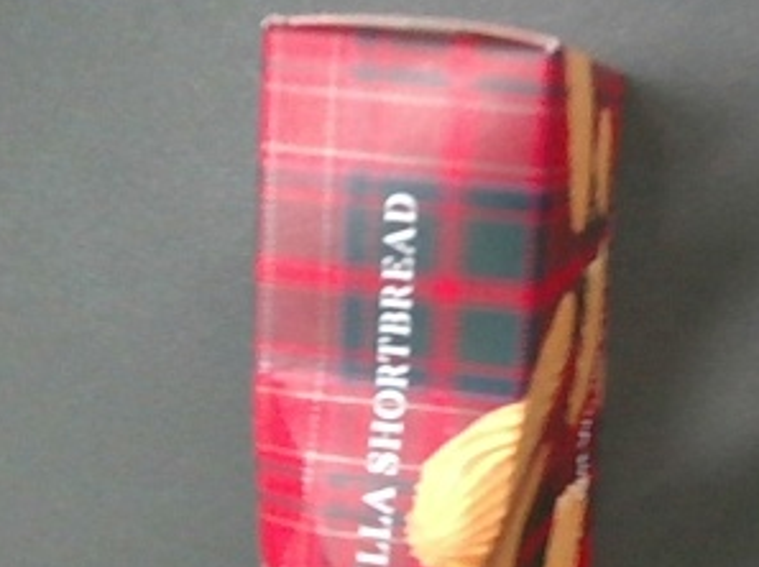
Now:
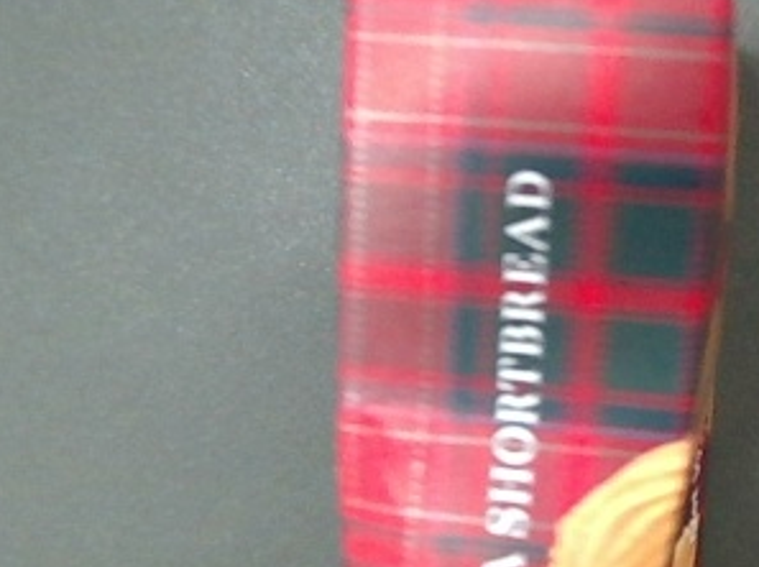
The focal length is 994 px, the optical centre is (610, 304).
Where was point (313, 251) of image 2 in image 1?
[255, 242]
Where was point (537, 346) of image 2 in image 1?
[408, 328]
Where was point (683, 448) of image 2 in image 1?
[520, 408]
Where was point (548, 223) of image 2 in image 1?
[415, 234]
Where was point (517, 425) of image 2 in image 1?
[392, 388]
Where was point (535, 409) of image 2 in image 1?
[405, 377]
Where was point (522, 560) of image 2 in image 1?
[393, 493]
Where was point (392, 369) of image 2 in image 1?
[296, 344]
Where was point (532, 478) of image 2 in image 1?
[402, 430]
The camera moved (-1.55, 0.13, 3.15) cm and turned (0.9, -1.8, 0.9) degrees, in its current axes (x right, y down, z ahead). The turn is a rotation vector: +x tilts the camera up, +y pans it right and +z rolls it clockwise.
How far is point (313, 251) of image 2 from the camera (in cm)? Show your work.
Match in image 1: (255, 242)
Lens distortion: small
Without the rotation = (255, 242) rotated by (-0.9, 1.8, -0.9) degrees = (289, 264)
Parallax in x = 289 − 313 = -24 px
Pixels from centre = 289 − 610 = -321 px
Depth = (focal length × move right − pixels from centre × move ahead) ÷ parallax = (994 × (-1.55) − (-321) × 3.15) ÷ (-24) = (-1540.7 − (-1011.15)) ÷ (-24) = -529.55 ÷ (-24) = 22.1 cm
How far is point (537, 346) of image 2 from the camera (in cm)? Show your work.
Match in image 1: (408, 328)
Lens distortion: small
Without the rotation = (408, 328) rotated by (-0.9, 1.8, -0.9) degrees = (441, 346)
Parallax in x = 441 − 537 = -96 px
Pixels from centre = 441 − 610 = -169 px
Depth = (focal length × move right − pixels from centre × move ahead) ÷ parallax = (994 × (-1.55) − (-169) × 3.15) ÷ (-96) = (-1540.7 − (-532.35)) ÷ (-96) = -1008.35 ÷ (-96) = 10.5 cm
